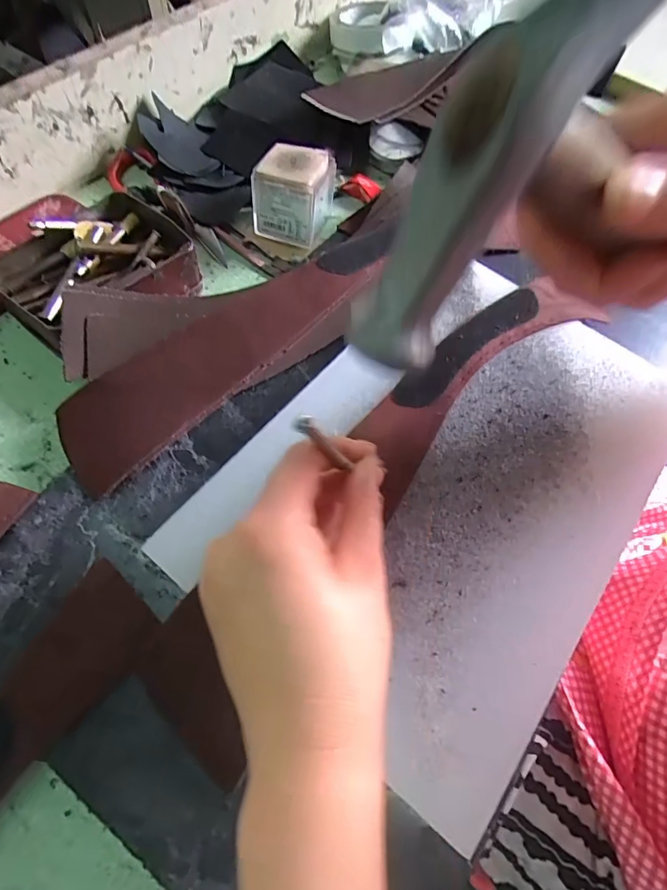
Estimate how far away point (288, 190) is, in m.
0.37
